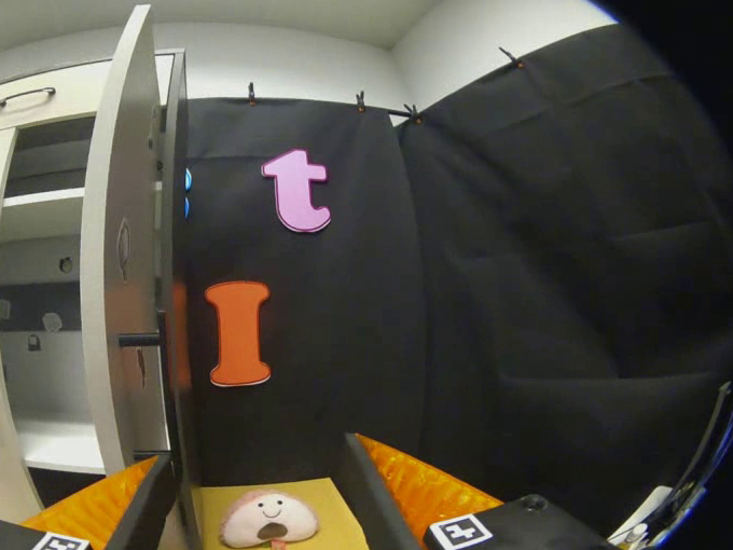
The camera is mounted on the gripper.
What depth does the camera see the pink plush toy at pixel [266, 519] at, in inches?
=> 10.2 inches
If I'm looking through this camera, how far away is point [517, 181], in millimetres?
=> 459 millimetres
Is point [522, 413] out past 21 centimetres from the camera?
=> yep
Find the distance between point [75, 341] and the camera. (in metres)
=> 0.284 metres
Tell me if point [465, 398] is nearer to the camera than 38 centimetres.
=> nope
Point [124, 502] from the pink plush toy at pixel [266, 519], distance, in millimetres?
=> 278 millimetres
